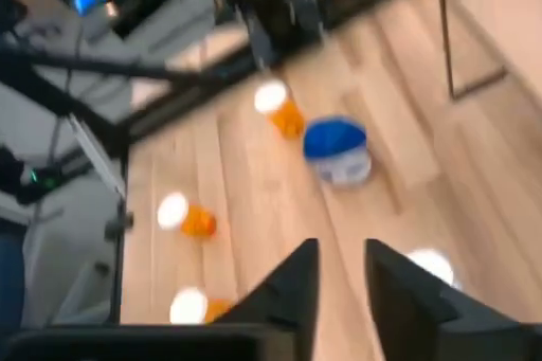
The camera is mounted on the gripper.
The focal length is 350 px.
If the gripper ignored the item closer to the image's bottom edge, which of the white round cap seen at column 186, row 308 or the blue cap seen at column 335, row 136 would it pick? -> The blue cap
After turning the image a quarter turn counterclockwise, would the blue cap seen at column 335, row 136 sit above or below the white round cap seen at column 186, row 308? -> Above
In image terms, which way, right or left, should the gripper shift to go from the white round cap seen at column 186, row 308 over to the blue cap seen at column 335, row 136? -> Right
